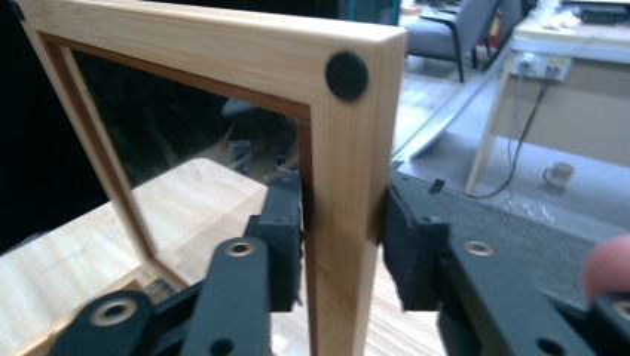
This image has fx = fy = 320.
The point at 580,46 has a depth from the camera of 108.4 cm.
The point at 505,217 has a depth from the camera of 147.9 cm.
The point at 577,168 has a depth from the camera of 178.1 cm.
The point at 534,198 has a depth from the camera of 158.8 cm.
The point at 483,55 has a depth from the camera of 364.4 cm.
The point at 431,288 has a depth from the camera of 7.7 cm.
